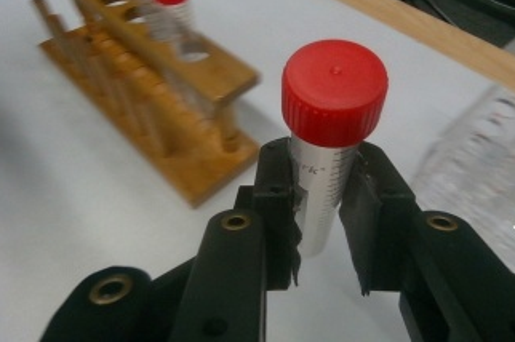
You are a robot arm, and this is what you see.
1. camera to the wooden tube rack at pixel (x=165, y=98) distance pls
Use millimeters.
The camera is 293 millimeters from the wooden tube rack at pixel (x=165, y=98).
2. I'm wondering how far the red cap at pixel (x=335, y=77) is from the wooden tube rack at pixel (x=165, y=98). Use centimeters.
They're about 25.4 centimeters apart.
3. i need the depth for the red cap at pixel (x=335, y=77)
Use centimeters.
Around 6.6 centimeters.
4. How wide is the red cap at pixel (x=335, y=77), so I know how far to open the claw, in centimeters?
1.9 centimeters
